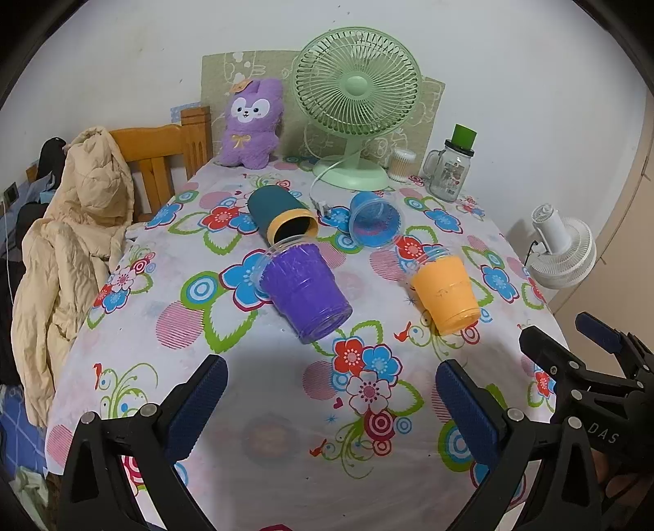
(1) Can you see whether the spot at (371,405) or the spot at (234,233) is farther from the camera?
Solution: The spot at (234,233)
(2) Find the distance between the spot at (138,176) and the camera.
Solution: ~542 mm
(3) How far is the spot at (417,233) to the spot at (281,433)?
Solution: ~360 mm
(4) How far would I have to move to get from the spot at (371,405) to the spot at (214,300) in a straight line?
Solution: ~192 mm
